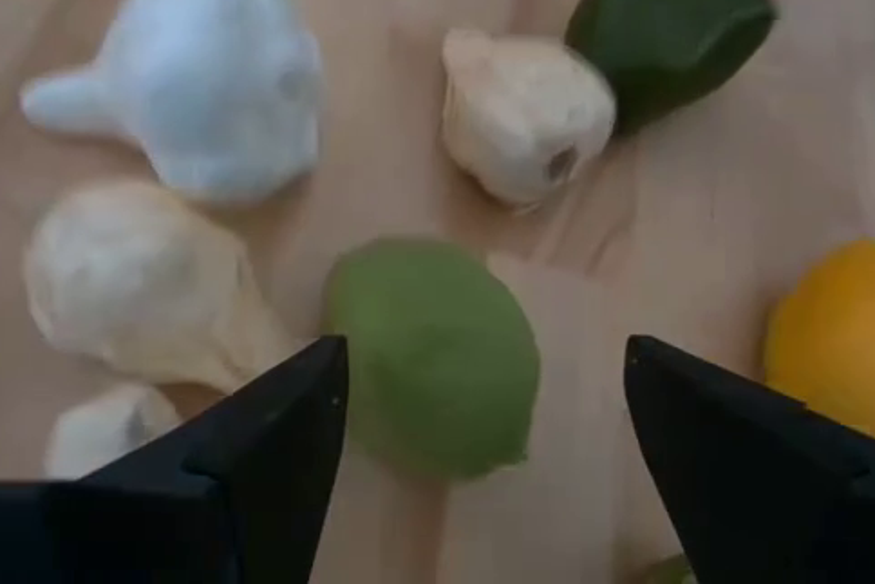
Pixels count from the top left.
Out of the green oval fruit at pixel column 432, row 355 and the beige garlic bulb at pixel column 147, row 286, which is farther from where the gripper's fingertips are?

The beige garlic bulb

Looking from the gripper camera, is the white garlic bulb at pixel column 210, row 69 or the darker green fruit at pixel column 671, row 20 the one farther from the fingertips?

The darker green fruit

